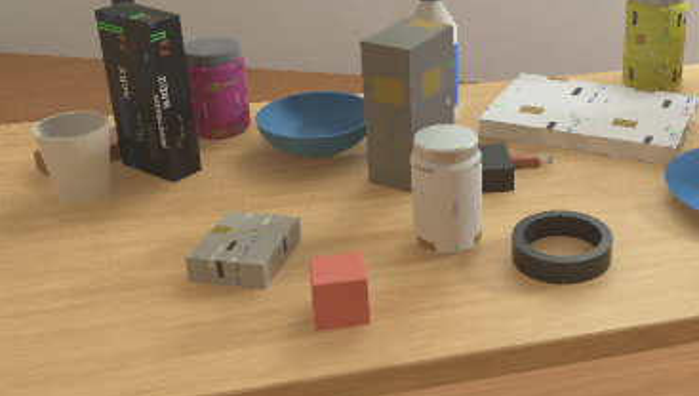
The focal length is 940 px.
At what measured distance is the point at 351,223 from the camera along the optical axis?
38.90 inches

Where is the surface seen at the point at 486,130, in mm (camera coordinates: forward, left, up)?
(1147, -167, 83)

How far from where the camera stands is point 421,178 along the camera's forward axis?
88.6 centimetres

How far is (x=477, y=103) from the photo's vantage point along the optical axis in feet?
4.082

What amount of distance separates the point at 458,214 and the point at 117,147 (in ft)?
1.482

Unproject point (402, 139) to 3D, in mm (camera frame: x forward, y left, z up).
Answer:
(1011, -57, 62)

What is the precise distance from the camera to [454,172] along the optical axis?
34.32 inches

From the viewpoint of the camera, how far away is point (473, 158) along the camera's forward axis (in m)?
0.882

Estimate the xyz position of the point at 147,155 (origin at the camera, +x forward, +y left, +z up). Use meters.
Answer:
(1.108, 0.218, 0.049)

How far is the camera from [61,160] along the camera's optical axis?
1.040 m

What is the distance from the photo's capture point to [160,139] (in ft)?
3.542

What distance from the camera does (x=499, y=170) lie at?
1.010 meters

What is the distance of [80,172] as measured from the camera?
1049mm
